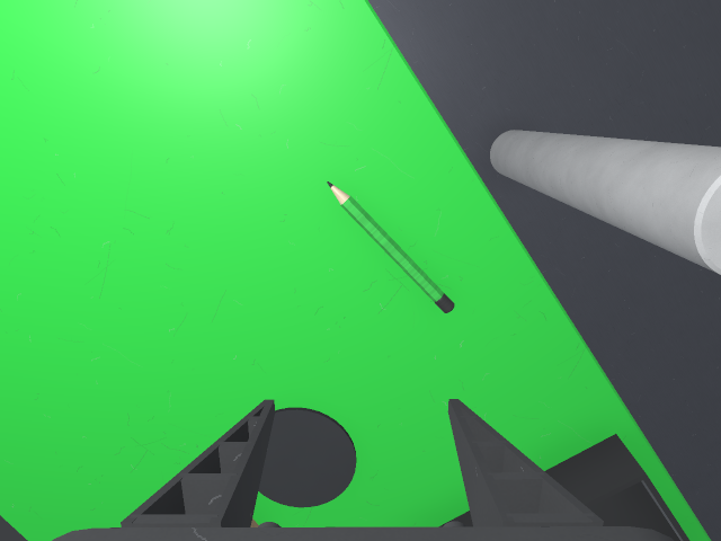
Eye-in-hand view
Input: How far would I have to move to get from the pencil at pixel (393,249) to the coaster at pixel (306,459) in a straight line in cm? Return JSON.
Output: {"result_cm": 20.3}
Input: How far would I have to move to get from the point at (510,56) to the point at (9,381) in a straight line in cm? Return JSON.
Output: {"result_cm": 91.5}
Input: How far would I have to move to get from the point at (492,355) to the point at (673,468) in a straight line in cm? Return JSON.
Output: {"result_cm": 108.4}
Input: How far would I have to move to get from the point at (143,152) to the point at (115,451) in a straight line in cm? Return JSON.
Output: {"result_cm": 26.5}
